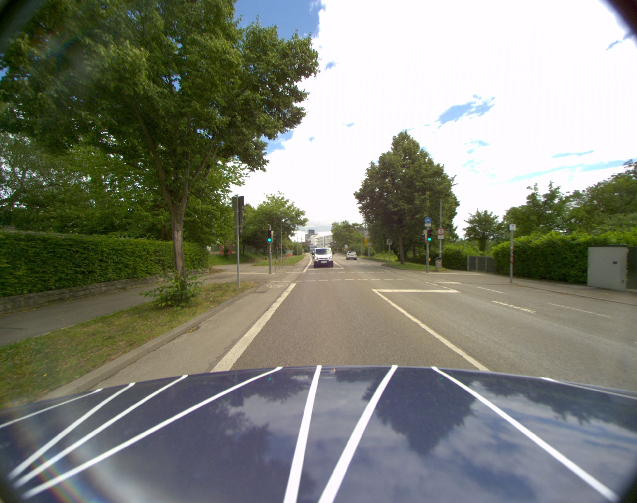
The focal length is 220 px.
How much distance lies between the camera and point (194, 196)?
23.4ft

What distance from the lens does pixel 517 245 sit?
14729 mm

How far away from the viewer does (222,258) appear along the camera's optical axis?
33031 mm

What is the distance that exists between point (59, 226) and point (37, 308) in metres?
11.3

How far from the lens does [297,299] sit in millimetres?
8092

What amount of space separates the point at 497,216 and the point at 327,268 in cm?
4470

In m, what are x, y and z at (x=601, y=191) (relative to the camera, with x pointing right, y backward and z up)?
(45.56, -36.19, 10.12)

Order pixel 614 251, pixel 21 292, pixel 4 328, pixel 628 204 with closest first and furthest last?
pixel 4 328 < pixel 21 292 < pixel 614 251 < pixel 628 204

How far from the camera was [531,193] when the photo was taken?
3361cm

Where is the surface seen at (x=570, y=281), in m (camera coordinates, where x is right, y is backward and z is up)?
(12.05, -10.76, -1.32)

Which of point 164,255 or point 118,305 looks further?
point 164,255

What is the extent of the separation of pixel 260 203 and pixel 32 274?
1200 inches

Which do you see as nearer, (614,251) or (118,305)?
(118,305)

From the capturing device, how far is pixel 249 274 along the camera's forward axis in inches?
641

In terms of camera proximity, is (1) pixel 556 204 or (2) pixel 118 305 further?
(1) pixel 556 204

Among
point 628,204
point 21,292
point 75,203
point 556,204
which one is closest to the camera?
point 21,292

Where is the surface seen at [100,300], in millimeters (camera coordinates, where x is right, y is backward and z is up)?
(-7452, -7618, -1567)

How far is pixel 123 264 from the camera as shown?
8637 millimetres

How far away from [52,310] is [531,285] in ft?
60.8

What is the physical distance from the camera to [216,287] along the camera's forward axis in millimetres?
9806

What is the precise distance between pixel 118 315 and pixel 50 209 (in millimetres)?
14642

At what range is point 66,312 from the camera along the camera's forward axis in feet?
20.4

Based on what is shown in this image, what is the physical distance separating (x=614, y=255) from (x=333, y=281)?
11549mm
